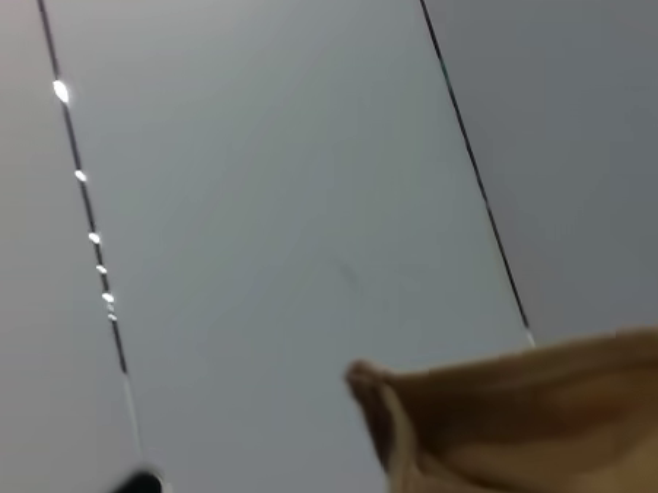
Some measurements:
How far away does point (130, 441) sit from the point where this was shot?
around 0.812 meters

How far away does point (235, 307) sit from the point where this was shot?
around 0.859 meters

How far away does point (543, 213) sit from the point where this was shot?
around 0.879 meters

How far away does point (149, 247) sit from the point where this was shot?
around 0.848 meters

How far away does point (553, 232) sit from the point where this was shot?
around 0.871 meters

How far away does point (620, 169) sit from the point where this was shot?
around 0.783 meters

